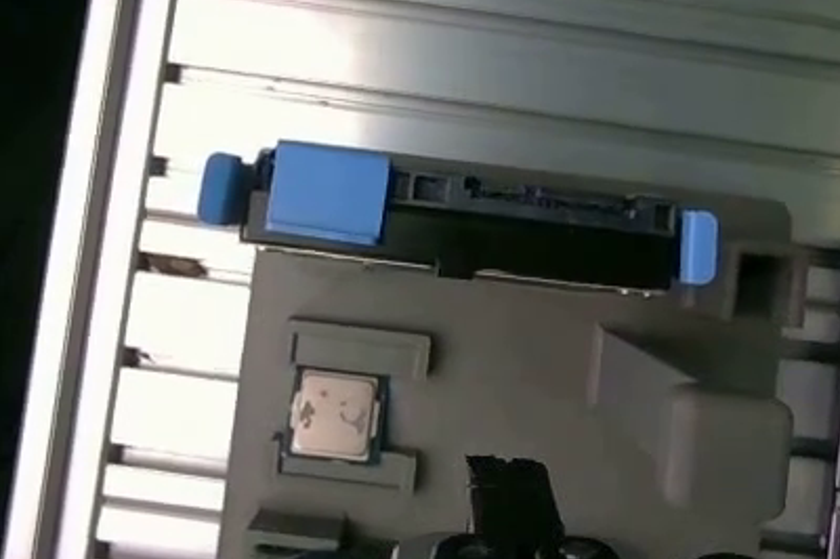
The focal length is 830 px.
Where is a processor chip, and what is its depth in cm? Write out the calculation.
Location: (334, 408)
Opposite edges: (293, 411), (378, 420)
Apparent size = sqrt((378 - 293)^2 + (420 - 411)^2) = 85 px
Actual size: about 3.3 cm
Depth = focal length * actual size / apparent size = 830 * 3.3 / 85 = 32.2 cm
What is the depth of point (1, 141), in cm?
110.0
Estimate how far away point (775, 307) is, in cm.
31.4
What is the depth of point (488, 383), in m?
0.33
